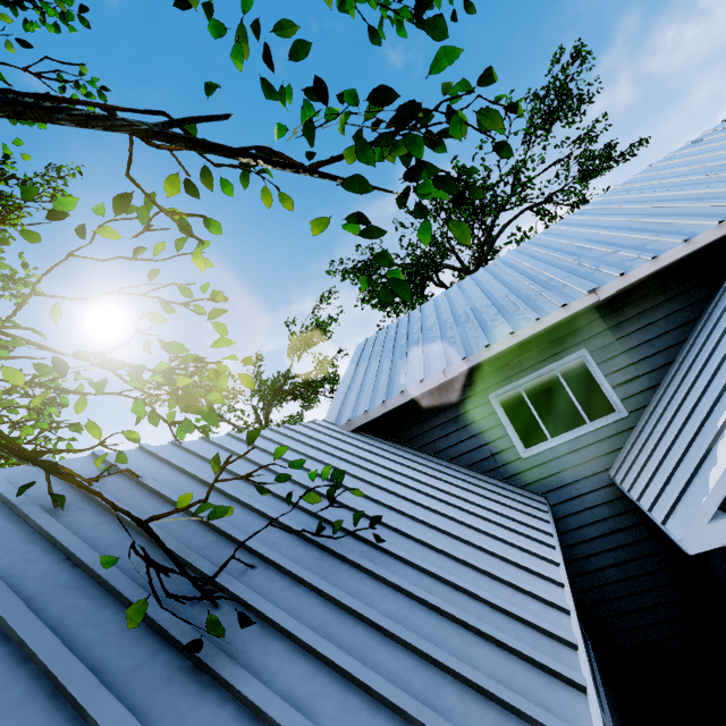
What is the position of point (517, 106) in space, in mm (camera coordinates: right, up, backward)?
(1186, 1967, -2779)

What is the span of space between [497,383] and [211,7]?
6.96 m

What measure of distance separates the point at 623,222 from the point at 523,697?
941 cm

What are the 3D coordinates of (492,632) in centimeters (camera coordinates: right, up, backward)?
(98, -204, -275)

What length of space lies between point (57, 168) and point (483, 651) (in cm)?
1459

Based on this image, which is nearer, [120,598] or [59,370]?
[120,598]

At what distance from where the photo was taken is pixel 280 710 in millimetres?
1781

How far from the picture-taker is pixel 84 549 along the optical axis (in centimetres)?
248

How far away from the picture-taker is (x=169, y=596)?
6.77 feet

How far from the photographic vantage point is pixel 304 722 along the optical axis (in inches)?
69.2

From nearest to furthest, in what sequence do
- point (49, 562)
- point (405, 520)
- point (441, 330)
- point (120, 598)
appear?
point (120, 598)
point (49, 562)
point (405, 520)
point (441, 330)

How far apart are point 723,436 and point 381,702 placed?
4.27 m

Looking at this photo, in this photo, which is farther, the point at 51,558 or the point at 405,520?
the point at 405,520

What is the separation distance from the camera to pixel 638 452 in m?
5.68

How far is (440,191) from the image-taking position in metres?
1.88

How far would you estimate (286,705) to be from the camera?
182 centimetres

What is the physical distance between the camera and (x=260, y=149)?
99.8 inches

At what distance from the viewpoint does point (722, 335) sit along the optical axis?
5016 millimetres

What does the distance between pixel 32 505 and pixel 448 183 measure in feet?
12.3

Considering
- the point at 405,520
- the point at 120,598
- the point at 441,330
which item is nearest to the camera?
the point at 120,598

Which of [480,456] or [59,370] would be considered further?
[480,456]

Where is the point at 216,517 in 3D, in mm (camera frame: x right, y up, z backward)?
(-1145, -1206, -2828)

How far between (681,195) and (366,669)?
1015cm
